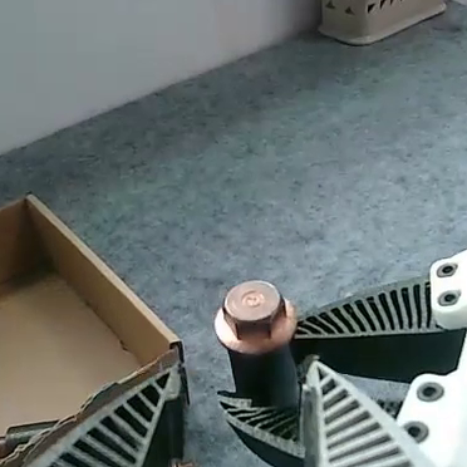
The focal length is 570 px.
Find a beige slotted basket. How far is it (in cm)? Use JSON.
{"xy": [358, 18], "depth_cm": 56.7}
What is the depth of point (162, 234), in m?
0.380
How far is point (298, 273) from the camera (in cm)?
34.3
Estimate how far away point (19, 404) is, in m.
0.288
